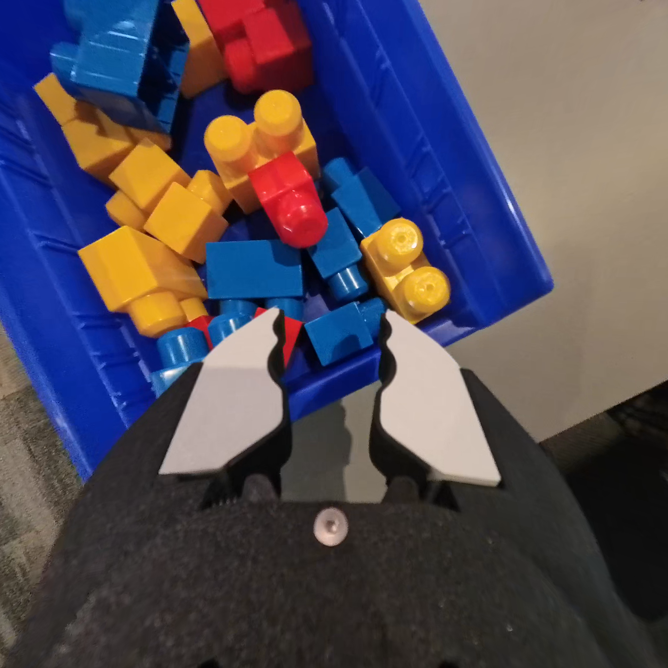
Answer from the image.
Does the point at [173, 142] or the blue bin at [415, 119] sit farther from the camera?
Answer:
The point at [173, 142].
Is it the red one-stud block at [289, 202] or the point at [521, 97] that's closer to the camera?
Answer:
The red one-stud block at [289, 202] is the nearer one.
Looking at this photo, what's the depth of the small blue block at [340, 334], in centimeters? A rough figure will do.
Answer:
18 cm or so.
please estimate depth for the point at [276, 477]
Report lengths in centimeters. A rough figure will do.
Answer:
The camera is 22 cm from the point at [276, 477].
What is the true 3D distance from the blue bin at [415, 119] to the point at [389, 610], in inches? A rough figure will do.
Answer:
Around 7 in.
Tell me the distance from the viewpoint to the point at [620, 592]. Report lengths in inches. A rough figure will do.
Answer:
Close to 11 in.
